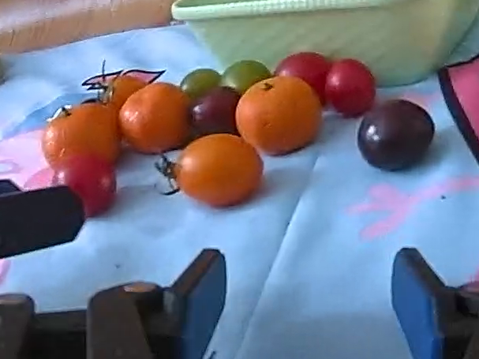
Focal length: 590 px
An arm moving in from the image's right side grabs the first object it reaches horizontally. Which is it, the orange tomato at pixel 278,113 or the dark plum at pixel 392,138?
the dark plum
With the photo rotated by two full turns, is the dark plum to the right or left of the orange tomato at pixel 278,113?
right
